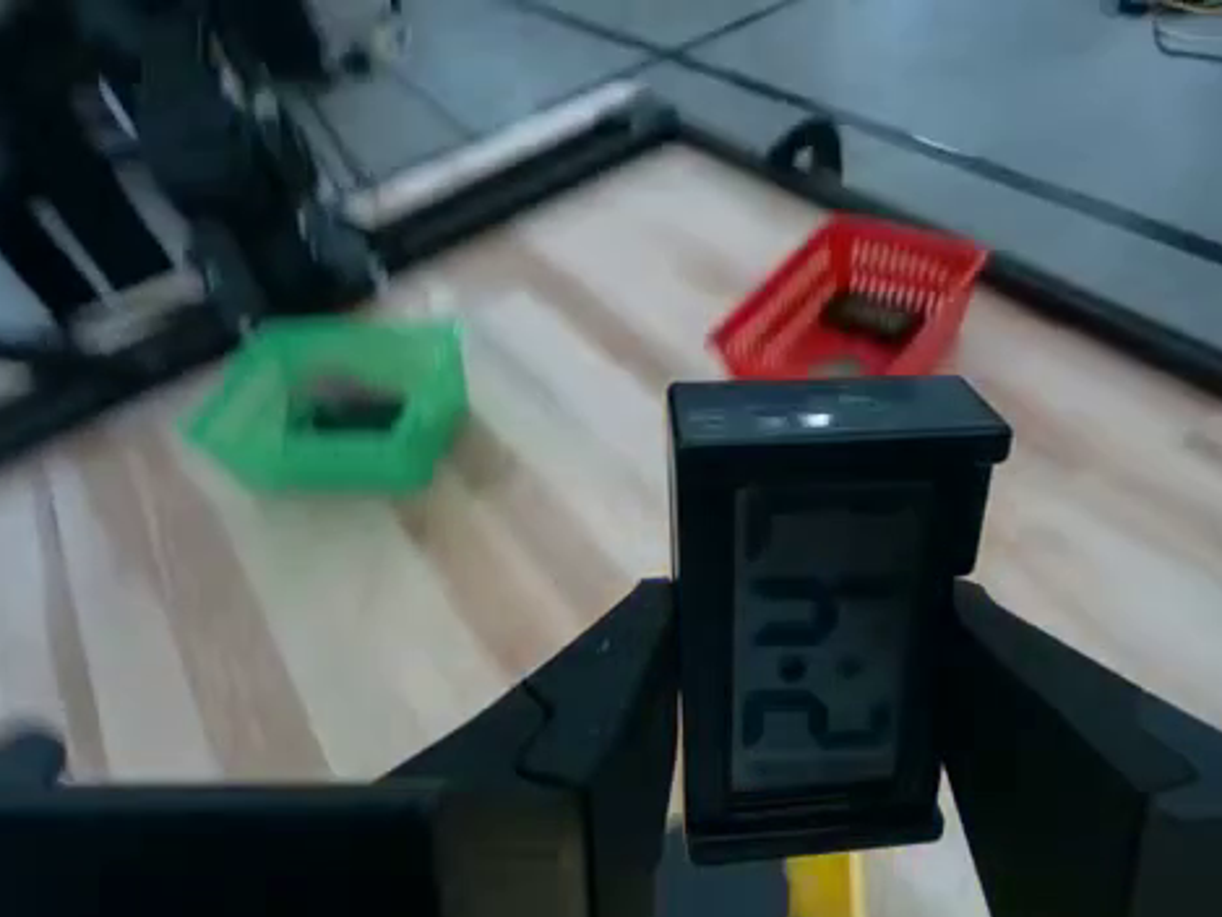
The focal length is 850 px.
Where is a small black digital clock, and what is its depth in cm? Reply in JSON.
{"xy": [835, 605], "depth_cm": 9.5}
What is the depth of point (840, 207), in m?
0.67
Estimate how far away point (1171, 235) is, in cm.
206.4
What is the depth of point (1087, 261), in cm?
204.0
